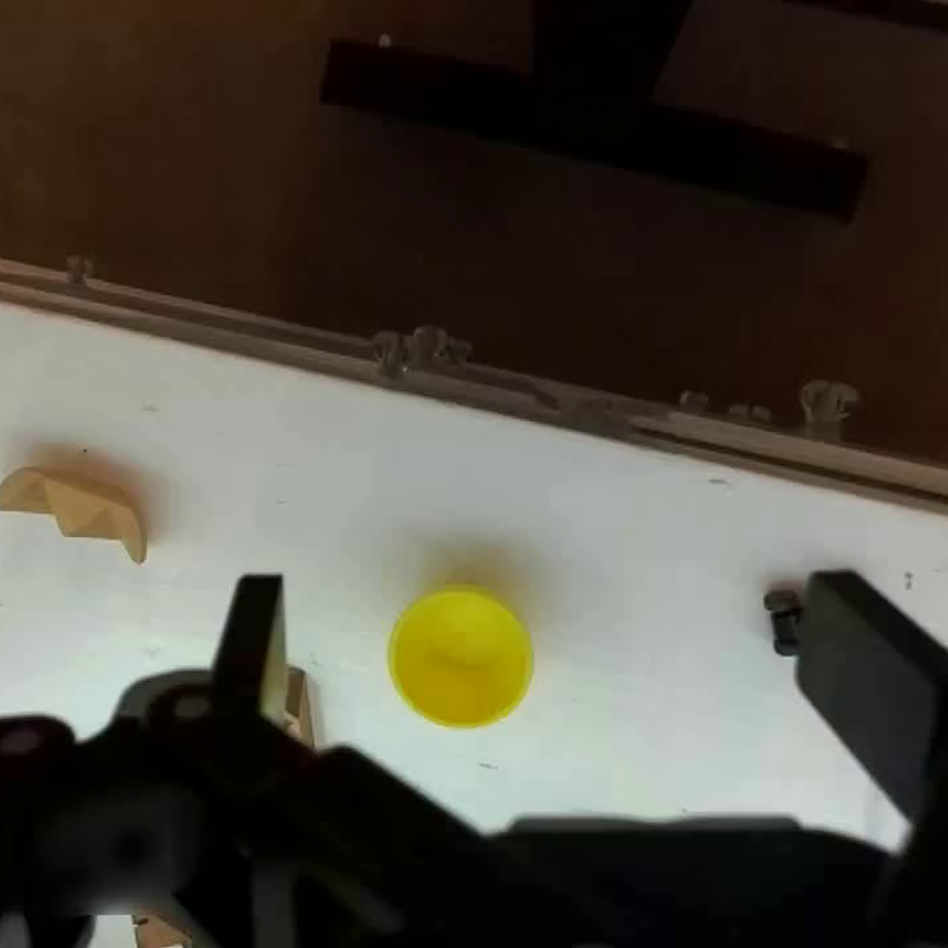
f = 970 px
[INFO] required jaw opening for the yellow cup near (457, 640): 59 millimetres.
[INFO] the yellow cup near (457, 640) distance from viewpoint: 406 millimetres.
